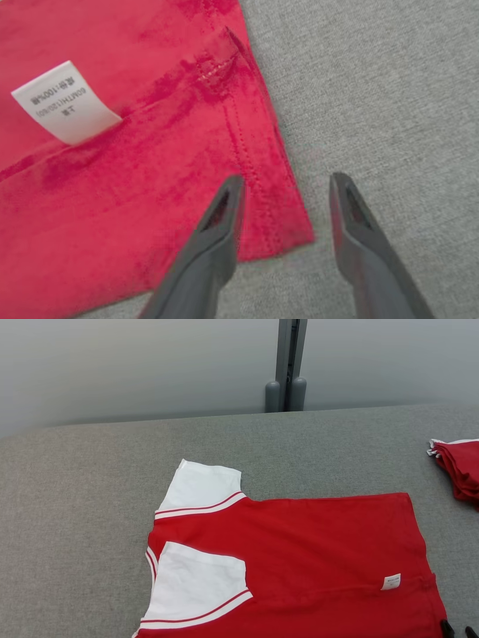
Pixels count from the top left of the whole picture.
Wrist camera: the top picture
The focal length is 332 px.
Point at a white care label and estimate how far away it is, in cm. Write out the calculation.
Location: (65, 100)
Edge pixels: (38, 76), (93, 136)
Size in the image = √((93 − 38)² + (136 − 76)²) = 81 px
True size ≈ 3.2 cm
Distance = focal length × true size / size in the image = 332 × 3.2 / 81 = 13.1 cm
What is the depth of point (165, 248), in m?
0.124
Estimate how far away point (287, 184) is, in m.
0.122
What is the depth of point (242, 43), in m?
0.148
